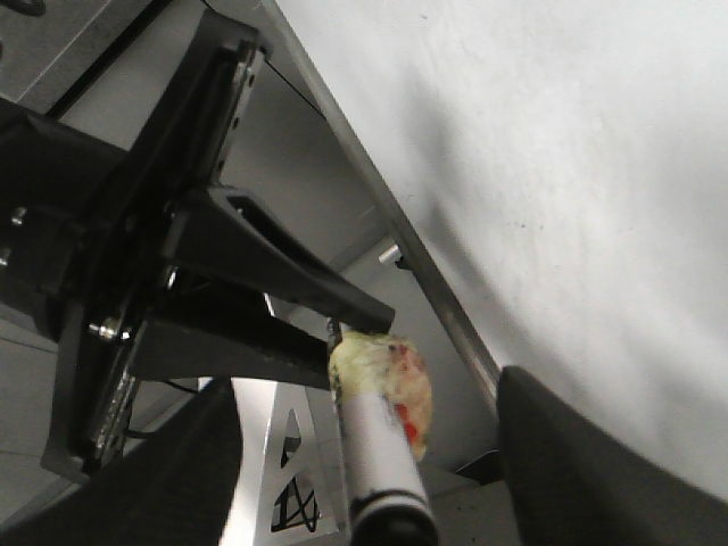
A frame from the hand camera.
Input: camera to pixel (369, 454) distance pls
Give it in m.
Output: It's about 0.11 meters away.
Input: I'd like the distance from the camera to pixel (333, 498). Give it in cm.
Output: Roughly 61 centimeters.
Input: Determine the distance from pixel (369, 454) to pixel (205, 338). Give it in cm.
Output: Somewhere around 9 centimeters.
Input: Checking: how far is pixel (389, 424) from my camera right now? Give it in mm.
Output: About 116 millimeters from the camera.
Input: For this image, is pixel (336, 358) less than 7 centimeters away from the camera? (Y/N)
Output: N
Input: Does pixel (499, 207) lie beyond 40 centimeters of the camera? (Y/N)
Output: N
